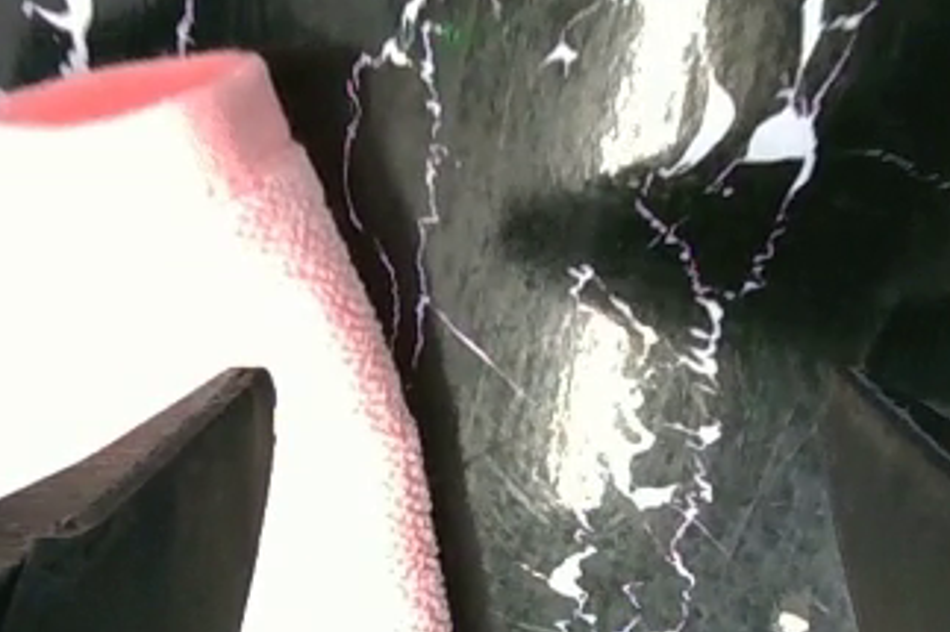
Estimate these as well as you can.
what's the forward distance to the pink towel @ [27, 274] from the fingertips along the gripper's axis
Roughly is fine. -> 52 mm
Figure out whether the pink towel @ [27, 274] lies left or right of the hand. -> left
